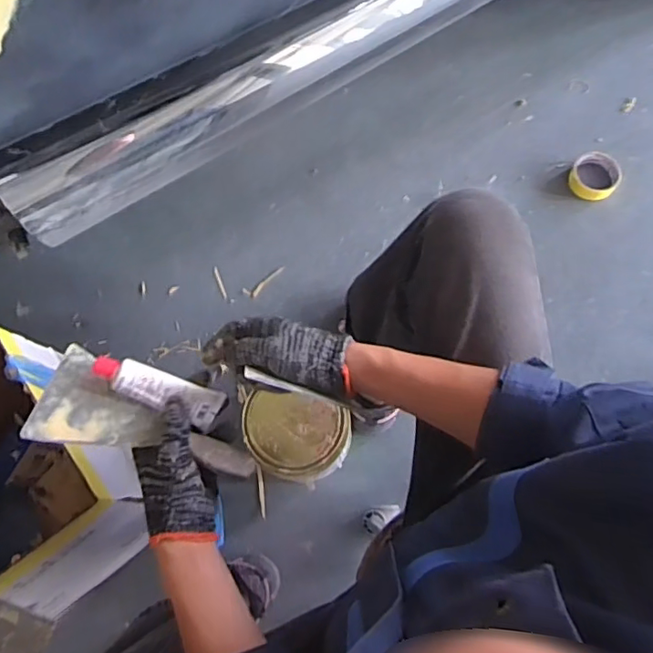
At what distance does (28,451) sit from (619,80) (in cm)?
134.0

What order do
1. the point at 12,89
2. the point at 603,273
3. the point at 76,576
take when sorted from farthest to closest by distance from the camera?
the point at 603,273, the point at 76,576, the point at 12,89

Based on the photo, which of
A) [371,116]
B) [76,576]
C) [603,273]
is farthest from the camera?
[371,116]

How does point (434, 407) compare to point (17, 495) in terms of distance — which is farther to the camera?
point (17, 495)

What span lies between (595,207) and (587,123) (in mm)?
202

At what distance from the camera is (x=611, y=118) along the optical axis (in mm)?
1171

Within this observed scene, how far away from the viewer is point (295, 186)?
112.8 centimetres

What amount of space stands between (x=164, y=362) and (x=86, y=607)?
42.8 cm

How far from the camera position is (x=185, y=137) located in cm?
67.2

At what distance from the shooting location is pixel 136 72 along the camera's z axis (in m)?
0.54

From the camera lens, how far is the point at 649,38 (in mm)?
1225

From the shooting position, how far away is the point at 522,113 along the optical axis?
116.0 centimetres

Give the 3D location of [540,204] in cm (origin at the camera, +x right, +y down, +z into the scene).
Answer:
(41.0, -23.4, 108.1)

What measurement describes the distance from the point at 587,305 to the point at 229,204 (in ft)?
2.31

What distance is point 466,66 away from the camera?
1187 millimetres

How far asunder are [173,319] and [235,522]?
1.275 ft

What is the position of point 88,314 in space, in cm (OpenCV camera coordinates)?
(-45.2, -2.3, 107.1)

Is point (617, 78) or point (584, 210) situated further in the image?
point (617, 78)

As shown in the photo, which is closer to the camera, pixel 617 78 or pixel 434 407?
pixel 434 407

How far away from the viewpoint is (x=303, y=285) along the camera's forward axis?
3.519 feet

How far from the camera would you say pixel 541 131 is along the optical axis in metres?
1.15

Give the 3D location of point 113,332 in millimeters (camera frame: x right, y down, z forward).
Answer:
(-401, 11, 1060)

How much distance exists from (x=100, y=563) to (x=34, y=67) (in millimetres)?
719
